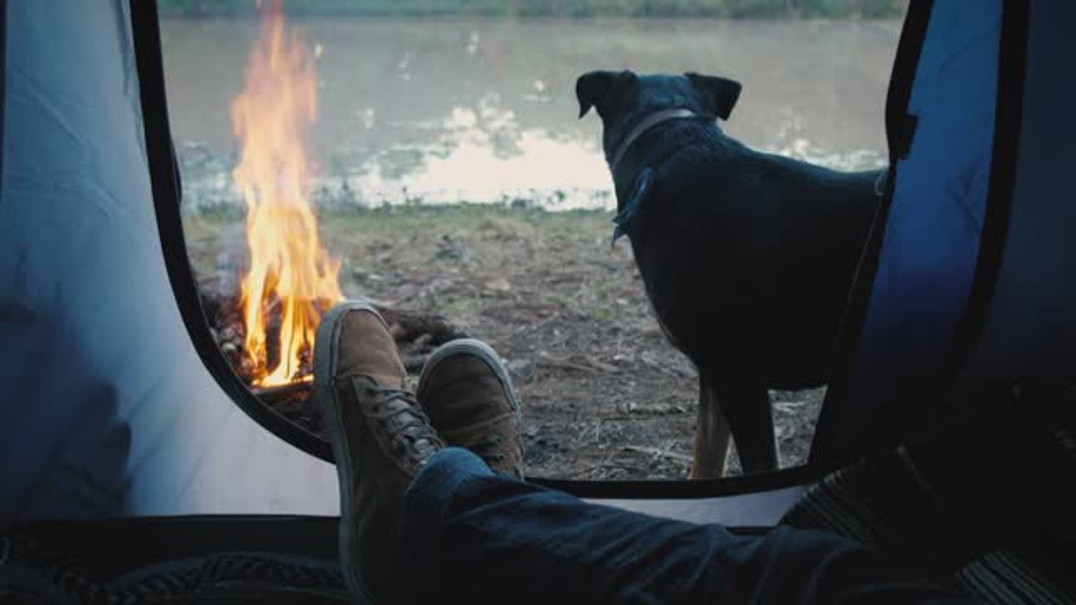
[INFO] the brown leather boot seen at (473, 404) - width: 0.1 m
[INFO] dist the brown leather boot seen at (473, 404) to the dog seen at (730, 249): 0.5 m
